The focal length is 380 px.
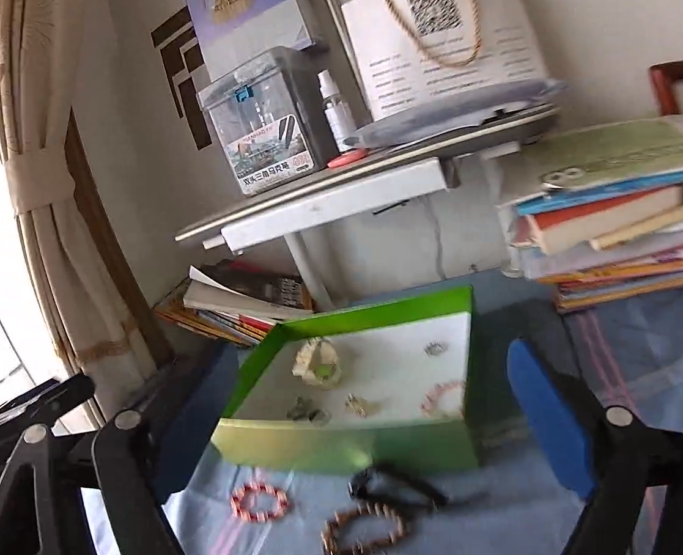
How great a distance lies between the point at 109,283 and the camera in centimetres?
57.4

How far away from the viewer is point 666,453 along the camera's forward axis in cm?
5.2

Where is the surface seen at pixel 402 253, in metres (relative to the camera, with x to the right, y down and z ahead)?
(0.108, -0.042, 0.667)

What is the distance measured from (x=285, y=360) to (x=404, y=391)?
0.180 m

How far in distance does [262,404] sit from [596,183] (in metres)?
0.446

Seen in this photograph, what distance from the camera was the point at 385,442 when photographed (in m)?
0.277

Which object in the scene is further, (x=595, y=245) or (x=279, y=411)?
(x=279, y=411)

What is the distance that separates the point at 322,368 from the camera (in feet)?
1.503

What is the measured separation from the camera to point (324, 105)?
468mm

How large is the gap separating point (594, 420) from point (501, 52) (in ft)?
1.521

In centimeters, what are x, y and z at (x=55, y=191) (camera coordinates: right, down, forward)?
(-46.8, -12.1, 46.8)

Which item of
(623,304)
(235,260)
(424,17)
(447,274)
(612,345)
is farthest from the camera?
(235,260)

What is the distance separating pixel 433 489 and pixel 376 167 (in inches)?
11.03

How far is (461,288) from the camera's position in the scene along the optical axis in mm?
418

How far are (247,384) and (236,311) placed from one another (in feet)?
0.643

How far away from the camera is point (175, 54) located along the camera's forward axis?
2.046 feet

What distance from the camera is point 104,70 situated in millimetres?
615

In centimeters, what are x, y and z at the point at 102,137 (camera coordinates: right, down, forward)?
(-49.3, -26.5, 61.2)

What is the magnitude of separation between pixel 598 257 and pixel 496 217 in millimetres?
267

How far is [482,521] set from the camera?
0.222m

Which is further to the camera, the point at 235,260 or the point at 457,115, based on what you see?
the point at 235,260

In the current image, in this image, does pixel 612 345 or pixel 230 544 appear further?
pixel 612 345

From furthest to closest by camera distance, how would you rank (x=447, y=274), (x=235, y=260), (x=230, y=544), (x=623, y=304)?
1. (x=235, y=260)
2. (x=447, y=274)
3. (x=623, y=304)
4. (x=230, y=544)
